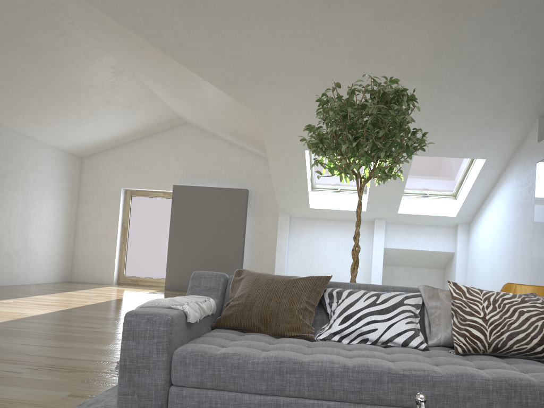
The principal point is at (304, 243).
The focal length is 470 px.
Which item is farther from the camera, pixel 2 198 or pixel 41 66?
pixel 2 198

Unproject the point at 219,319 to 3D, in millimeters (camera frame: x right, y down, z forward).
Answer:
(-437, 390, 2409)

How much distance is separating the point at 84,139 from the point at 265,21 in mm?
6174

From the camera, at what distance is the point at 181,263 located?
9968 mm

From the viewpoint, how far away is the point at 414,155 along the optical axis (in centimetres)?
705

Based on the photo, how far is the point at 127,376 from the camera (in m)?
1.86

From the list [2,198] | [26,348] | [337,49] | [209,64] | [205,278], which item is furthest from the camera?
[2,198]

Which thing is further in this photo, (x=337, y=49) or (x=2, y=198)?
(x=2, y=198)

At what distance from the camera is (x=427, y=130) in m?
6.50

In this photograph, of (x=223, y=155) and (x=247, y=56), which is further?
(x=223, y=155)

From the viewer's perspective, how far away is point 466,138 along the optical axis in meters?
6.57

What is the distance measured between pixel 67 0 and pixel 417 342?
5.50m

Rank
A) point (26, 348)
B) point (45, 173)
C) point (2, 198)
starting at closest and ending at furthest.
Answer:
1. point (26, 348)
2. point (2, 198)
3. point (45, 173)

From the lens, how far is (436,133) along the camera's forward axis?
21.4 feet

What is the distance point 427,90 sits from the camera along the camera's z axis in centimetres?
579

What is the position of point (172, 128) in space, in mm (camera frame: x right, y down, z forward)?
(-2931, -2545, 10450)

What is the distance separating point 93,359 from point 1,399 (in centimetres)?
97

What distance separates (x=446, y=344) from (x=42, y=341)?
10.4 ft

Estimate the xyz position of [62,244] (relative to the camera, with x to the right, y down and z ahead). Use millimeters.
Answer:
(-5173, 32, 10069)

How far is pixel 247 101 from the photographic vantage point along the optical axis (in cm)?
628

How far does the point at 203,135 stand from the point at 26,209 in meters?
3.80

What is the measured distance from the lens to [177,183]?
10.4 meters

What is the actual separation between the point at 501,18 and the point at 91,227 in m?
9.05
